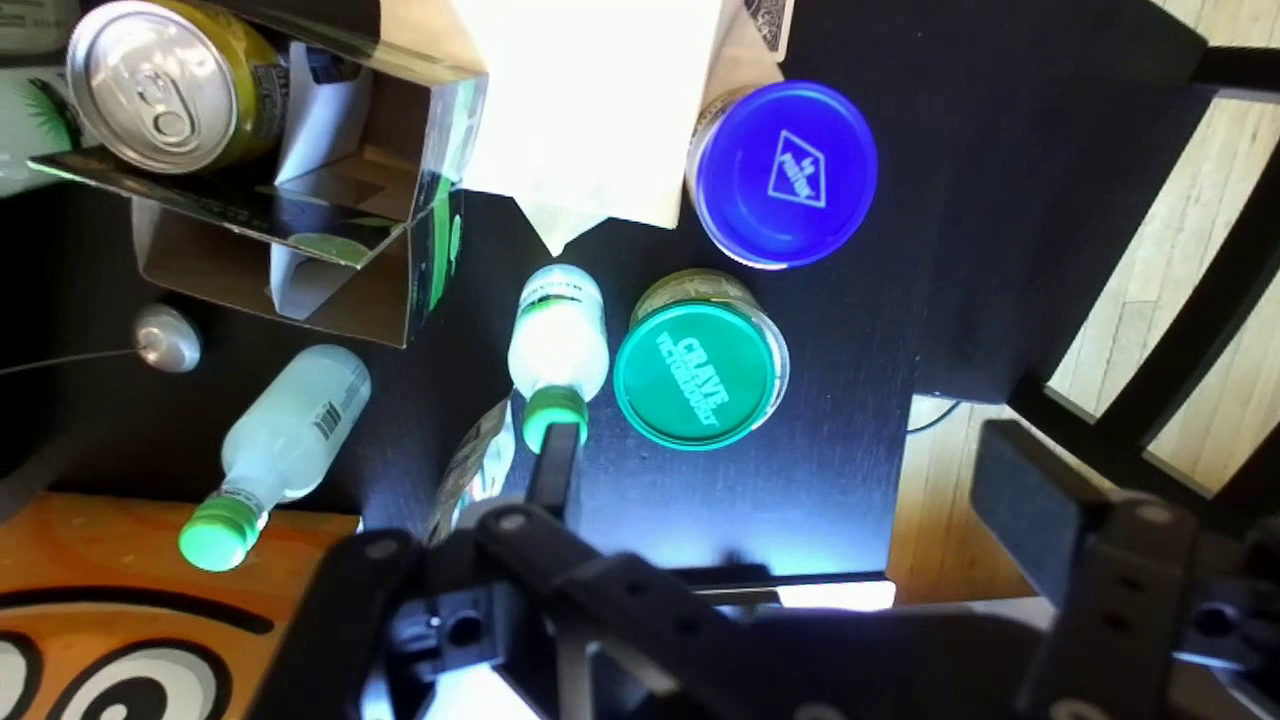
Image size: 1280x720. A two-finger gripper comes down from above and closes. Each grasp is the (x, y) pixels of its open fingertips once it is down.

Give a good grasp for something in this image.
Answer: [[202, 448], [291, 549]]

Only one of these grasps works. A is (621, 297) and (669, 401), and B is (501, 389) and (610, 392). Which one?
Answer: B

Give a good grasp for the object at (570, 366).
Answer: [[488, 365], [624, 401]]

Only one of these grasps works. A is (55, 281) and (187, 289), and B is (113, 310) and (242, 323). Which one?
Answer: B

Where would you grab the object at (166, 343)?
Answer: [[157, 279], [204, 378]]

